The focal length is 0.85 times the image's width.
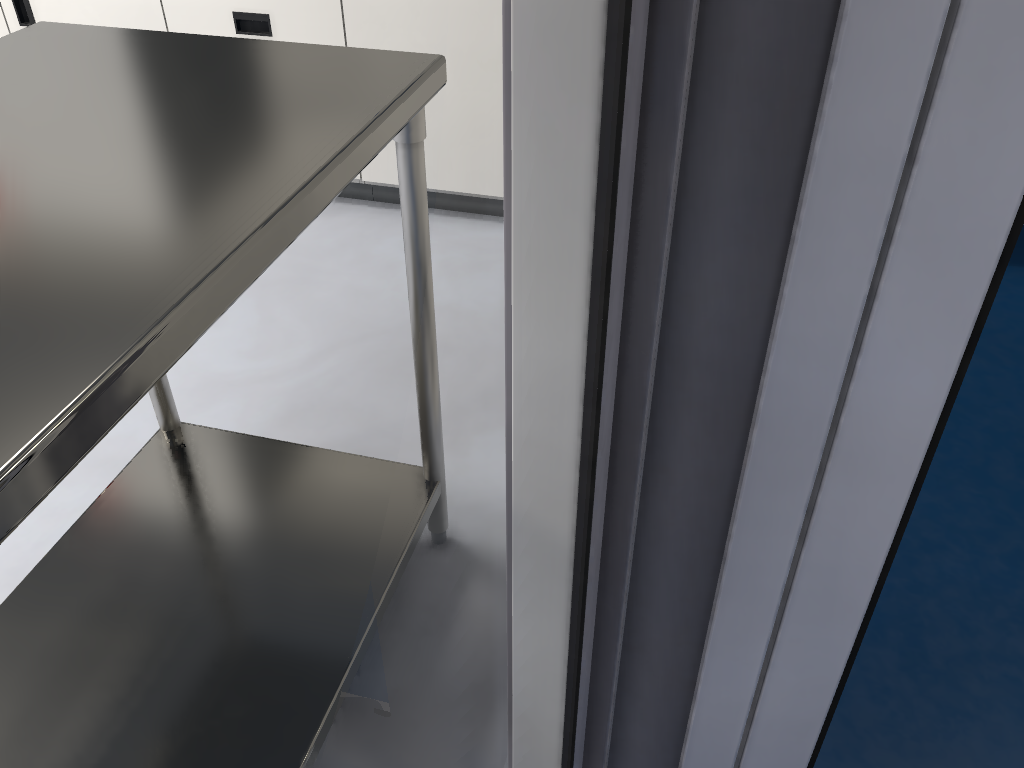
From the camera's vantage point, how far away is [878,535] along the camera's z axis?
77.1 cm

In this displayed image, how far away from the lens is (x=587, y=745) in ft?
3.402

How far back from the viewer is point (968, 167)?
57.1 cm

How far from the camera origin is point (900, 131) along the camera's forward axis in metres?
0.567

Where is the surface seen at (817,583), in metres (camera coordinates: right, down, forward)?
(0.284, 0.186, 0.824)

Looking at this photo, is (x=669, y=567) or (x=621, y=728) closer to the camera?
(x=669, y=567)

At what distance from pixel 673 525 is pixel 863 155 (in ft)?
1.360

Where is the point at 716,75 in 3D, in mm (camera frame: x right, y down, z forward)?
(140, -212, 608)

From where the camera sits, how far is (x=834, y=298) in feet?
2.125

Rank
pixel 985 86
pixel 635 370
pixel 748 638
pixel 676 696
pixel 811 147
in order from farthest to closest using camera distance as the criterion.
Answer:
pixel 676 696 > pixel 748 638 > pixel 635 370 > pixel 811 147 > pixel 985 86

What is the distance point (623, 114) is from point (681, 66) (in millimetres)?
83

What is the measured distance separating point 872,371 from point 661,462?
0.218 meters

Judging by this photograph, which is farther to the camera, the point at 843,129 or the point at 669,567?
the point at 669,567

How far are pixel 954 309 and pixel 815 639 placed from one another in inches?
15.23

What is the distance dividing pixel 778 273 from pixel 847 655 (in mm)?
419

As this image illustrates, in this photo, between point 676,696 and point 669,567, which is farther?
point 676,696

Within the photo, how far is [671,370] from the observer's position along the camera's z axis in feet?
2.499

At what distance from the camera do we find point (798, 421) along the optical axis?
72.0 cm

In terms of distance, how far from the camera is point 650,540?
2.921ft

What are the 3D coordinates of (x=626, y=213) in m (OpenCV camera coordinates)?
(0.077, -0.114, 0.594)

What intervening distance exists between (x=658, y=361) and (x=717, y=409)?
0.228 ft

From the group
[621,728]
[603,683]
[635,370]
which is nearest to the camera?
[635,370]

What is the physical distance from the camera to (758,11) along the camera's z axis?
577 millimetres
